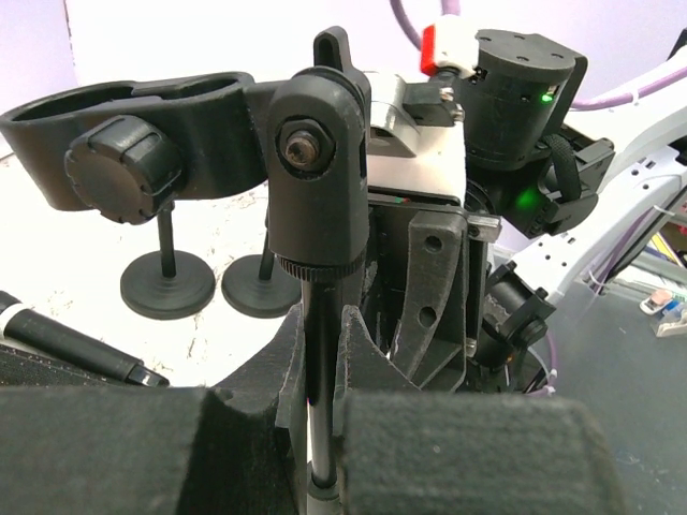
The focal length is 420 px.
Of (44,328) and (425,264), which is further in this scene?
(44,328)

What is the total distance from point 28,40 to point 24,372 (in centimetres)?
56.1

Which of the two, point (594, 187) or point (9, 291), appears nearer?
point (594, 187)

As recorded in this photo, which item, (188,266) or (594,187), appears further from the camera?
(188,266)

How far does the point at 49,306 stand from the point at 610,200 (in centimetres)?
62.6

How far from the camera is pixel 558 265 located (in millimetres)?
463

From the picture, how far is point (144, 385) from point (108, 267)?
0.657 ft

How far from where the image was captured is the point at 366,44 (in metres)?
0.641

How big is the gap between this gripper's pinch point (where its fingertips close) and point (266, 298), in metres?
0.408

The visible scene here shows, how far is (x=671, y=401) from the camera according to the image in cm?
61.5

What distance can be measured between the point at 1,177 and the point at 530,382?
805 millimetres

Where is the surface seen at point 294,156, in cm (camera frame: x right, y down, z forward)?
(-0.9, -1.9, 7.3)

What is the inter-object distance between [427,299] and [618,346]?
2.148 ft

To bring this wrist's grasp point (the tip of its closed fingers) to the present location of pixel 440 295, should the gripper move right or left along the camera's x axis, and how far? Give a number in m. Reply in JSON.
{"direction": "right", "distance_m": 0.047}

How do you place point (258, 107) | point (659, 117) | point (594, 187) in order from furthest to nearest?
point (659, 117) > point (594, 187) > point (258, 107)

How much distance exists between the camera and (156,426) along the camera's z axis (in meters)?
0.032

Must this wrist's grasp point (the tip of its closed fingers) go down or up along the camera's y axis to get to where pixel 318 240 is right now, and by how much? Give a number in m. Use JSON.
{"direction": "up", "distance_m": 0.023}

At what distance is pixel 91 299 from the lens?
1.617 ft

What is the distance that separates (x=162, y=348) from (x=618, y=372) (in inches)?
25.44

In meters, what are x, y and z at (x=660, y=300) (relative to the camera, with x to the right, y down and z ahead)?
(0.584, 0.071, 0.774)

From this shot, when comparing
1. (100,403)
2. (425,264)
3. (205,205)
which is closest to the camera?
(100,403)

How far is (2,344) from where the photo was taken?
39.0cm

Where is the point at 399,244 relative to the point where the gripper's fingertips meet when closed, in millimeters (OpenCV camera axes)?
(32, -28, 51)

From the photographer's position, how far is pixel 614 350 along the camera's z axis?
0.670m

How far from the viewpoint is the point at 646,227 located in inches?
25.67

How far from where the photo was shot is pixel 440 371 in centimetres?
22.0

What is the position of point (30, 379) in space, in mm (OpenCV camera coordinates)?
(-286, 105, 375)
